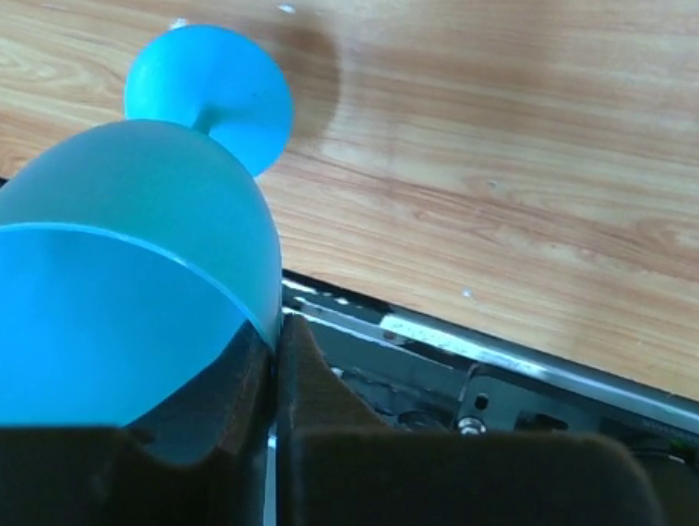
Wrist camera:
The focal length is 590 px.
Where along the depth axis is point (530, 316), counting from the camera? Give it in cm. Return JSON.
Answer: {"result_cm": 29.9}
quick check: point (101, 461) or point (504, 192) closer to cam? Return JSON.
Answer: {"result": "point (101, 461)"}
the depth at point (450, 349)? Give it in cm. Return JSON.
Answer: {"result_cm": 32.5}
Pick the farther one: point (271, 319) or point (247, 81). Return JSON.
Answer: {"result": "point (247, 81)"}
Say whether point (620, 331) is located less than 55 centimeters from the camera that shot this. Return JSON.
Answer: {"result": true}
